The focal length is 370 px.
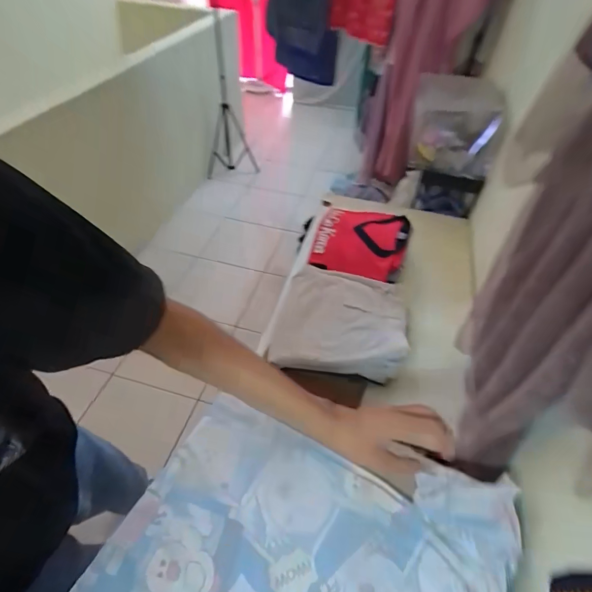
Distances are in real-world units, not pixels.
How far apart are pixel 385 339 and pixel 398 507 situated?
1.099 ft

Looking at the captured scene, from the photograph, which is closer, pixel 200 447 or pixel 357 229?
pixel 200 447

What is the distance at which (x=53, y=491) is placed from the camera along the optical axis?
0.507 metres

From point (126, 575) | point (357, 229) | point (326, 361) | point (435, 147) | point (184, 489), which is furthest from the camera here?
point (435, 147)

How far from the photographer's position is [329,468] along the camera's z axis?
57.0 cm

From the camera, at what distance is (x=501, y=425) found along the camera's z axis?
1.867ft

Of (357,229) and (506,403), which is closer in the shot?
(506,403)

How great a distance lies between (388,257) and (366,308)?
16.6cm

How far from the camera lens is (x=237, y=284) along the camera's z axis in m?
2.233

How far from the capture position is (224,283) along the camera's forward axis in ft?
7.397

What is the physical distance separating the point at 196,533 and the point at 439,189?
122.6 centimetres

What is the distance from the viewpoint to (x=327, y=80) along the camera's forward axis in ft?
6.943

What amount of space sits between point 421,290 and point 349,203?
0.621 metres

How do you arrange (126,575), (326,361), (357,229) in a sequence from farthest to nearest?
(357,229)
(326,361)
(126,575)

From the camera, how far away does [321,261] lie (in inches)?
38.67

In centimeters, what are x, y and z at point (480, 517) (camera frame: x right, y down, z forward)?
(25.0, 30.0, 50.7)

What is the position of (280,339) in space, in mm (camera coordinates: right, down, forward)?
(-33, 94, 811)

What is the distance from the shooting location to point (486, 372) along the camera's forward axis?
2.202 feet

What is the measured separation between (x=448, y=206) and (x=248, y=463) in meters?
1.157

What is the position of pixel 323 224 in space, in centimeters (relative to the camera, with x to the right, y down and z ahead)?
(7.9, -20.2, 106.3)

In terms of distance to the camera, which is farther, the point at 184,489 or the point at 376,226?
the point at 376,226

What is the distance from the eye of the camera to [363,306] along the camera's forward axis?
85.5 cm

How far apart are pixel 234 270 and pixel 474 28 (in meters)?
1.553
